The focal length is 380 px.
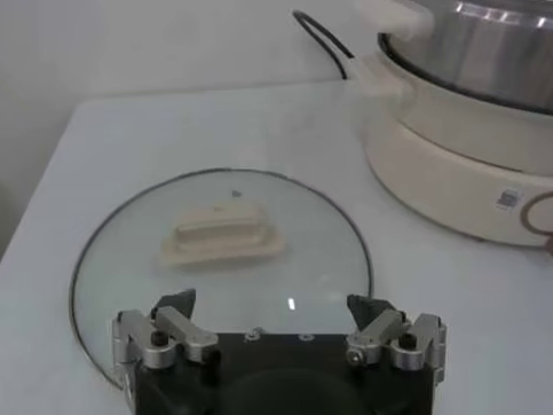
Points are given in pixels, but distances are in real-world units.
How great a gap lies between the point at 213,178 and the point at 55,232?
0.179m

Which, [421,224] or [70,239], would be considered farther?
[421,224]

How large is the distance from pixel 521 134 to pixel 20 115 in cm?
66.2

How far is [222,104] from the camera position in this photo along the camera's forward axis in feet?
1.920

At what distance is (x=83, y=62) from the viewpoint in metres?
0.549

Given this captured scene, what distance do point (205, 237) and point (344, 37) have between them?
1.455 ft

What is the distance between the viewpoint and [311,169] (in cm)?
47.2

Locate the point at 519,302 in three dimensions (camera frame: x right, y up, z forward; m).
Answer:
(0.211, -0.082, 0.340)

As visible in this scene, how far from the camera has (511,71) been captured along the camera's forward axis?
0.289 meters

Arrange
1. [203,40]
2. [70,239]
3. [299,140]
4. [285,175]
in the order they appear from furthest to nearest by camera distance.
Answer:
[203,40]
[299,140]
[285,175]
[70,239]

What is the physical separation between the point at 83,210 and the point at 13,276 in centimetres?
9.8

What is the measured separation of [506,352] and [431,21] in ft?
0.878

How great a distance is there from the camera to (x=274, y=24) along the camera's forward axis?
1.902ft

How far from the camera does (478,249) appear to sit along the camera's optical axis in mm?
384

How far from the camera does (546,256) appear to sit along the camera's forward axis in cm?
38.1

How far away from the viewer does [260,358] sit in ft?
0.478

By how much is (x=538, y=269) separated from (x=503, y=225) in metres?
0.056

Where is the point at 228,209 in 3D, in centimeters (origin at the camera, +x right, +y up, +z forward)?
(-4.4, -0.2, 34.2)

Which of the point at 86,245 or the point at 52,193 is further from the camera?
the point at 52,193

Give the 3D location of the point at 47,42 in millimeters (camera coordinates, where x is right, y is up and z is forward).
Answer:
(-331, 237, 523)

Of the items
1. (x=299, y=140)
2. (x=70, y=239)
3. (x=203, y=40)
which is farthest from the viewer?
(x=203, y=40)

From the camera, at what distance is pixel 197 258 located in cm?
32.4

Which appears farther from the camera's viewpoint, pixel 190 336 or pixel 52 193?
pixel 52 193
